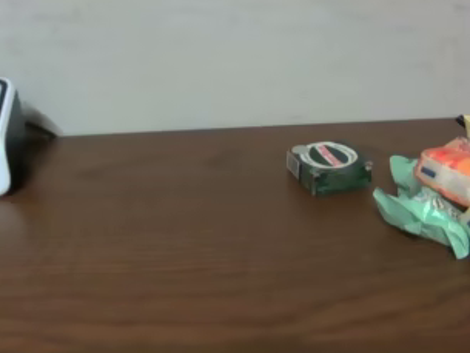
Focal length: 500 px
[request] Starting above the green wrapper at (419, 218), does the gripper need to move left in the image to reach the small dark tape roll at (330, 165)?
[reply] Yes.
[request] A puck slides from the small dark tape roll at (330, 165) horizontally toward the right border of the image. Will it go over the image's central vertical line?
[reply] No.
